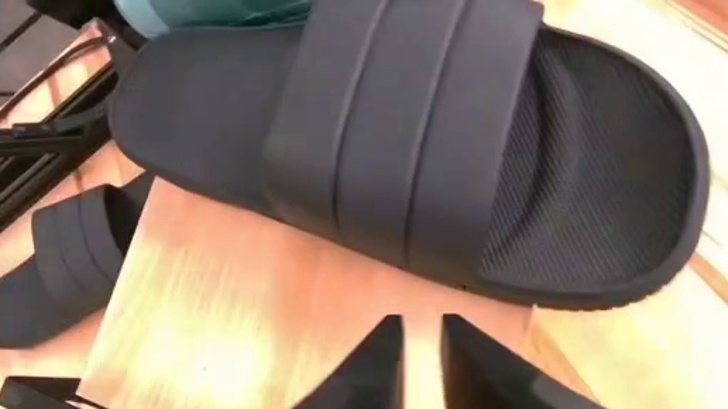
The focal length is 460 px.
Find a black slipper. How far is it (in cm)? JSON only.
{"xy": [57, 288], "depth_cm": 38.0}
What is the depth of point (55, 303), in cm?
39.5
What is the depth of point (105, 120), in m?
0.479
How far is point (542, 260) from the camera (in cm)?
13.3
